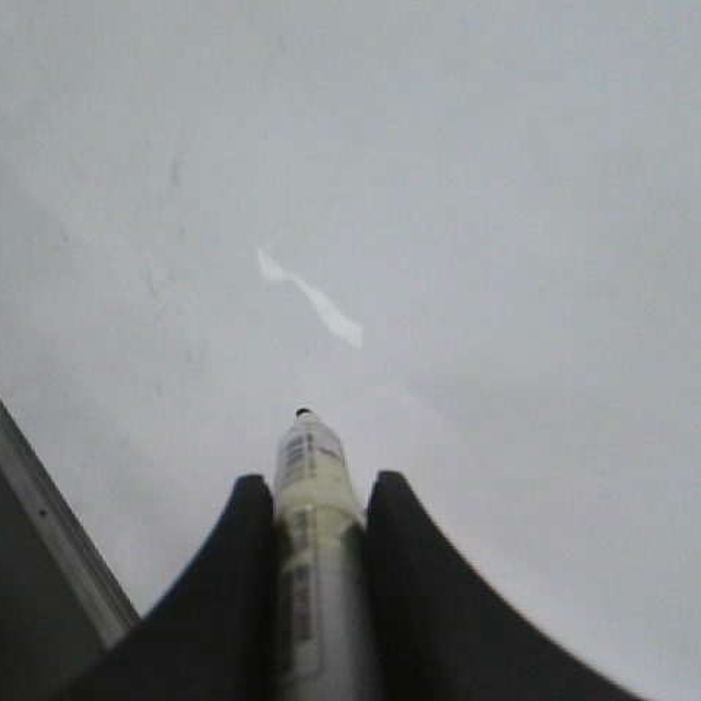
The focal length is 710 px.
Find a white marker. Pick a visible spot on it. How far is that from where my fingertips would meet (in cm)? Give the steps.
Where the fingertips would meet: at (326, 529), depth ~ 11.7 cm
White marker: at (324, 660), depth ~ 7.9 cm
Forward = object depth - fingertip depth = 7.9 - 11.7 = -3.8 cm
Right of the fingertips ~ 0.0 cm
Down from the fingertips ~ 0.4 cm
Total distance = sqrt(forward**2 + right**2 + down**2) = sqrt((-3.8)**2 + 0.0**2 + 0.4**2) = 3.8 cm
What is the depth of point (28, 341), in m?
0.351
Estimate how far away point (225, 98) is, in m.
0.315
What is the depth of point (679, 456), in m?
0.199
